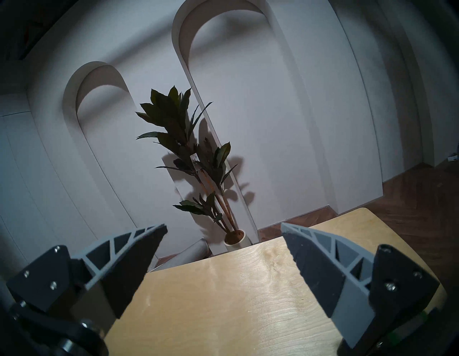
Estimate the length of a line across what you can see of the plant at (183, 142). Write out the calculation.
Physical span ≈ 111.3 cm
Edges: (162, 94), (221, 228)
Apparent span = √((221 − 162)² + (228 − 94)²) = 146 px
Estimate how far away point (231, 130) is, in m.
1.568
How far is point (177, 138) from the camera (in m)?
1.196
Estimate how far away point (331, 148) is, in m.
1.360
